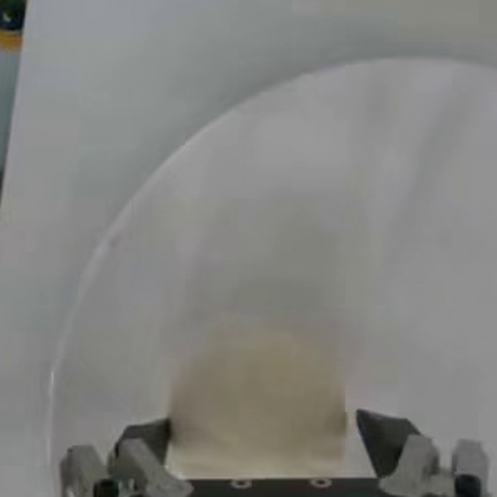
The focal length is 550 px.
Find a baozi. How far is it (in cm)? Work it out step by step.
Location: (256, 386)
Edges: (170, 402), (344, 402)
Apparent span = 344 - 170 = 174 px
Real span ≈ 8.1 cm
Depth = focal length * real span / apparent span = 550 * 8.1 / 174 = 25.6 cm
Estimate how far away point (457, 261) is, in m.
0.252
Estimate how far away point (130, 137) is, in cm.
23.9
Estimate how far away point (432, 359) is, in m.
0.256
